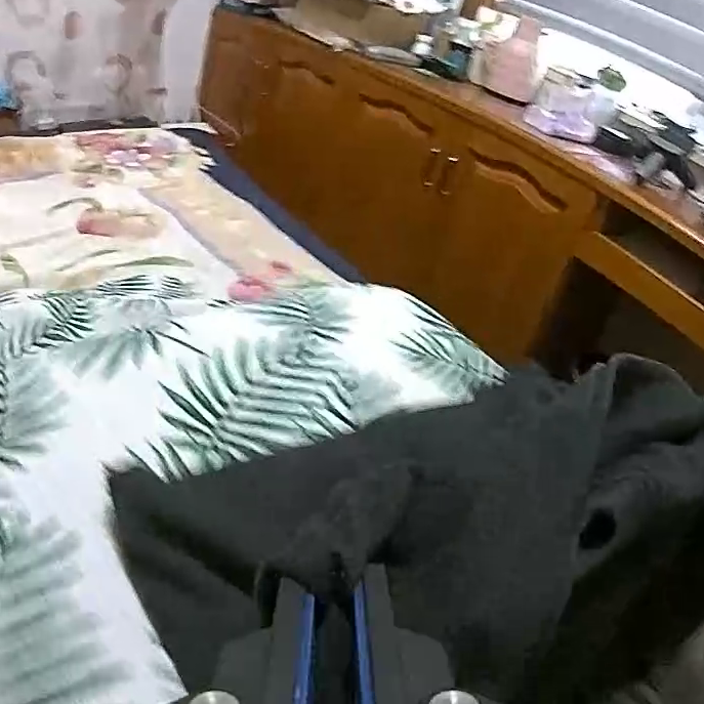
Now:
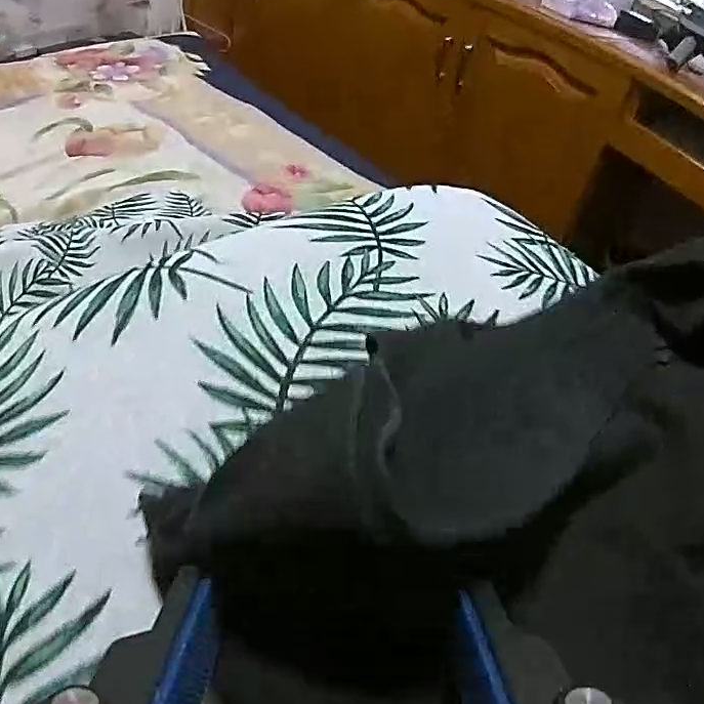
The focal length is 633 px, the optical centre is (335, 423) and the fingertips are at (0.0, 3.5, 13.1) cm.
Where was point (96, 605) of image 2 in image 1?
[72, 545]
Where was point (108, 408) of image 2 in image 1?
[95, 423]
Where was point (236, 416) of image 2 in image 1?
[183, 437]
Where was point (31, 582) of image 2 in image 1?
[29, 526]
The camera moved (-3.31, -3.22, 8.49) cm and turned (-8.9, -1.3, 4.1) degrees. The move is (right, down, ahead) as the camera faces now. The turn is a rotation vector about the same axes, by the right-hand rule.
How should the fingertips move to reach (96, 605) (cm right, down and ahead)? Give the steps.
In image 1: (72, 545)
Lens distortion: large, but it mostly cancels out here
Corrected for the turn = (72, 545) rotated by (8.9, 1.3, -4.1) degrees = (99, 462)
Disparity in y = 462 − 605 = -143 px
Pixels from centre = 462 − 423 = 39 px
Depth = (focal length × move down − pixels from centre × move ahead) / disparity = (633 × (-3.22) − 39 × 8.49) / (-143) = (-2038.26 − 331.11) / (-143) = -2369.37 / (-143) = 16.6 cm
Right of the camera ≈ -6.8 cm
Down from the camera ≈ 5.2 cm
From the fingertips = (right, down, depth) − fingertips = (-6.8, 5.2, 16.6) − (0.0, 3.5, 13.1) = (-6.8, 1.7, 3.5) cm
Would the fingertips close on that exact spot? no
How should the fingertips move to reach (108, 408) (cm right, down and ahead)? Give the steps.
In image 1: (95, 423)
Lens distortion: small
Corrected for the turn = (95, 423) rotated by (8.9, 1.3, -4.1) degrees = (106, 341)
Disparity in y = 341 − 408 = -67 px
Pixels from centre = 341 − 423 = -82 px
Depth = (focal length × move down − pixels from centre × move ahead) / disparity = (633 × (-3.22) − (-82) × 8.49) / (-67) = (-2038.26 − (-696.18)) / (-67) = -1342.08 / (-67) = 20.0 cm
Right of the camera ≈ -7.5 cm
Down from the camera ≈ -0.5 cm
From the fingertips = (right, down, depth) − fingertips = (-7.5, -0.5, 20.0) − (0.0, 3.5, 13.1) = (-7.5, -4.0, 6.9) cm
Would the fingertips close on that exact spot? no
